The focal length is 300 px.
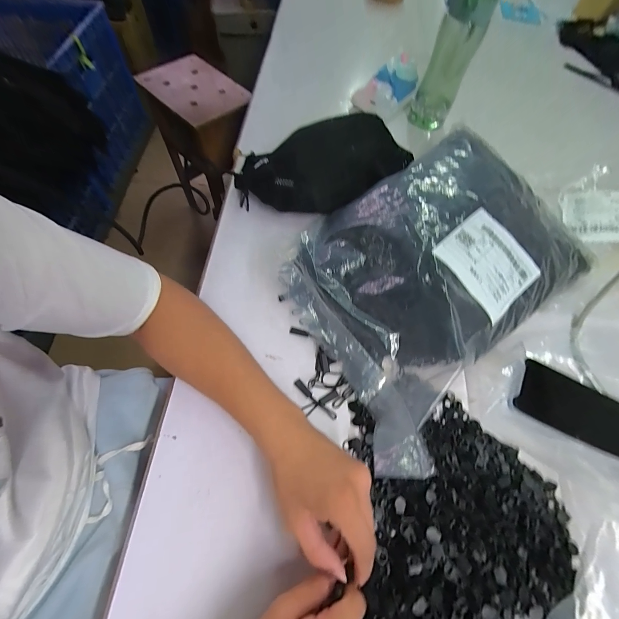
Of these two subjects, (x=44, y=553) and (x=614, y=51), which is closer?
(x=44, y=553)

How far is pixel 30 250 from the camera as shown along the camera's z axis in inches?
8.39

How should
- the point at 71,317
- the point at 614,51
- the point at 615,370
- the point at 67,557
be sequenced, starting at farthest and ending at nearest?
the point at 614,51
the point at 615,370
the point at 67,557
the point at 71,317

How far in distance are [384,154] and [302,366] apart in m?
0.363

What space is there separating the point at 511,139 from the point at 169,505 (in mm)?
830

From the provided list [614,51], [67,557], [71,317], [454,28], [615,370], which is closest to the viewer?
[71,317]

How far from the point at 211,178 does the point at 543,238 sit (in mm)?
1155

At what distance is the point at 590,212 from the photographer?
47.3 cm

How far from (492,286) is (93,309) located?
0.383 meters

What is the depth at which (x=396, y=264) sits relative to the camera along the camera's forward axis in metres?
0.323

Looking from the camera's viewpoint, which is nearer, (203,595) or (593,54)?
(203,595)

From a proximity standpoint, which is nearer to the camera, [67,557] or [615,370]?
[67,557]

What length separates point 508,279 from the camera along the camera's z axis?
1.061 ft

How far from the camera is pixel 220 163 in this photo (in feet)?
3.574

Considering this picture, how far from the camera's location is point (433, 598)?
0.851ft

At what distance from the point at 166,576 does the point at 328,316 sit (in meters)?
0.287

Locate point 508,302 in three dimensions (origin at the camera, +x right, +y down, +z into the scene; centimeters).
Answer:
(21.4, -0.8, 32.1)

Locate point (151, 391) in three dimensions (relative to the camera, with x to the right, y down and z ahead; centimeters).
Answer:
(-22.6, 11.8, 43.0)

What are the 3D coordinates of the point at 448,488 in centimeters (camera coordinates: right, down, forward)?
(14.0, 18.1, 30.4)

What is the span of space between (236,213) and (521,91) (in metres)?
0.652

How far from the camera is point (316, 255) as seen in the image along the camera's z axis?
363 mm

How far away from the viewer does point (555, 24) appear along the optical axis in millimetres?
848

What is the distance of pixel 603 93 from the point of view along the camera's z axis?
669 millimetres
